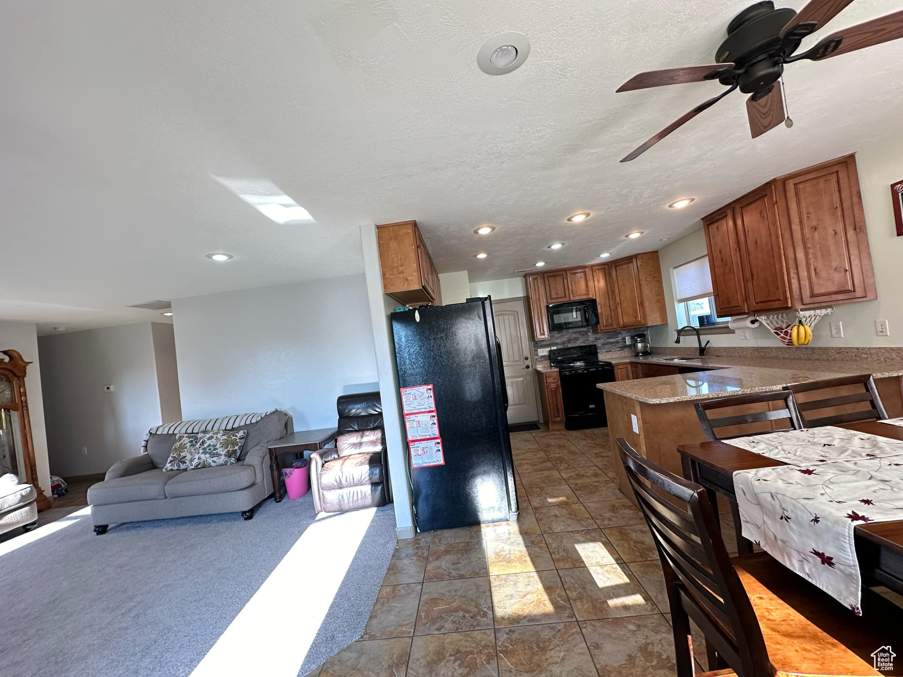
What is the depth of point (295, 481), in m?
3.918
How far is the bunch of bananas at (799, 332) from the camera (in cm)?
296.7
